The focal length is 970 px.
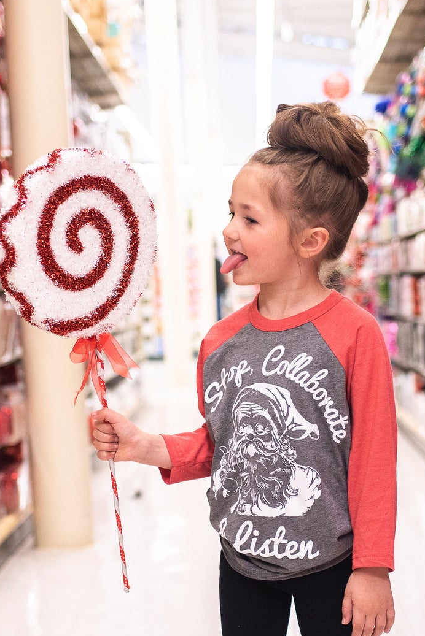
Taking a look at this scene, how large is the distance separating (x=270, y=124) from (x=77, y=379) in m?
2.54

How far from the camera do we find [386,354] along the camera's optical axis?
1503 mm

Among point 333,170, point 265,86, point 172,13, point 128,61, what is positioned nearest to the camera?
point 333,170

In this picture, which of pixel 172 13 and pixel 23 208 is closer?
pixel 23 208

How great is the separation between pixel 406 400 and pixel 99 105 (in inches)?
120

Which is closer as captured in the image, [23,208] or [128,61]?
[23,208]

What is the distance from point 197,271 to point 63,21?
12.5m

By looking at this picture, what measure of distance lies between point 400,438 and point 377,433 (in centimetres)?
529

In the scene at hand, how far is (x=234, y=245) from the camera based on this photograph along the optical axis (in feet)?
5.04

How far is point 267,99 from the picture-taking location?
19.6 metres

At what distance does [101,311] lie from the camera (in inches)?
63.2

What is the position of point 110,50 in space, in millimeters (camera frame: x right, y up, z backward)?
(-632, 1653, -6176)

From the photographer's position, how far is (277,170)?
1516 mm

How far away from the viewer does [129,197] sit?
1614mm

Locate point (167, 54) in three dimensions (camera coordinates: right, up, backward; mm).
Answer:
(-446, 2628, -9956)

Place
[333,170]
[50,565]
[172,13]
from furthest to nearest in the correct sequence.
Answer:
[172,13]
[50,565]
[333,170]

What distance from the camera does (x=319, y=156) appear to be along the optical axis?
4.99 ft

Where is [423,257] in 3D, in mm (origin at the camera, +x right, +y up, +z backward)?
(1282, 363, -5928)

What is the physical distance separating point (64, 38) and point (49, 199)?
2553mm

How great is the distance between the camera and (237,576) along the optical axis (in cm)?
153

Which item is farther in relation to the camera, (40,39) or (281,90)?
(281,90)

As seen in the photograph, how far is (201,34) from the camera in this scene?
14048 millimetres

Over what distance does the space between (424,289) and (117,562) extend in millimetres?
2994
